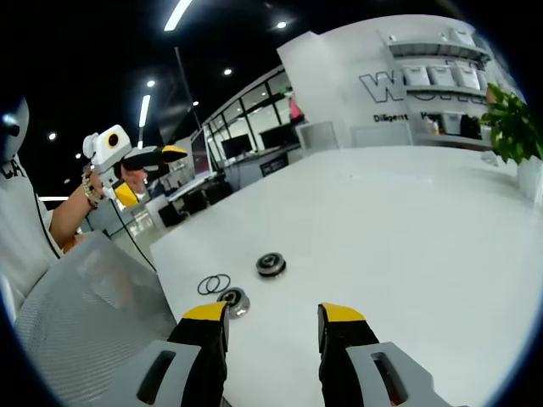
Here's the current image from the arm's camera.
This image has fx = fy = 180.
I want to know how far the point at column 273, row 238 is from the camera.
0.35 m
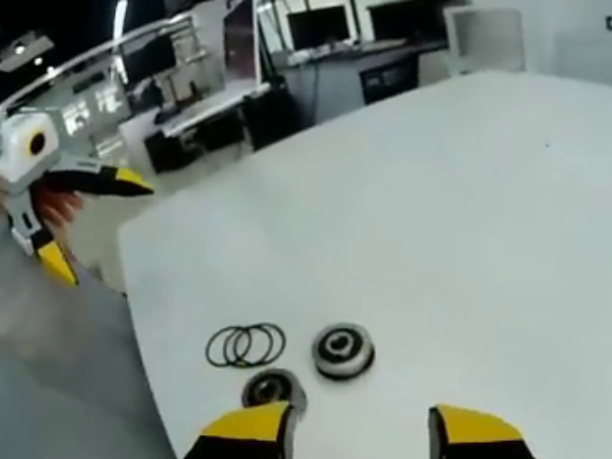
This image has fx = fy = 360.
I want to know how far the point at column 562, row 141 is from the camera.
0.44 m
